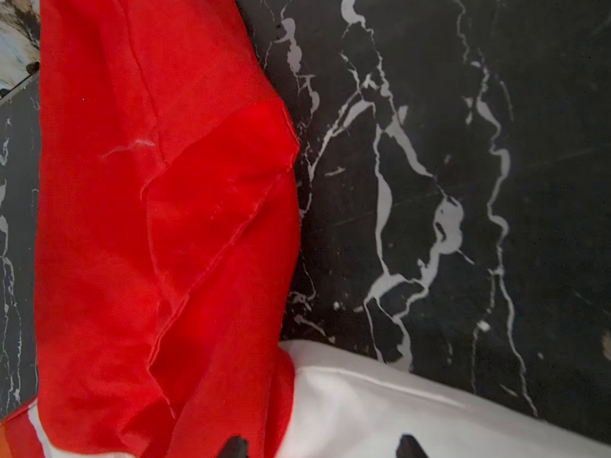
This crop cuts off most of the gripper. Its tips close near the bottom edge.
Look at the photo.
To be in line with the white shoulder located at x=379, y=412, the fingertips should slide 21mm right.
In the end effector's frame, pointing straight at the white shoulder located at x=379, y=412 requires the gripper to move down.
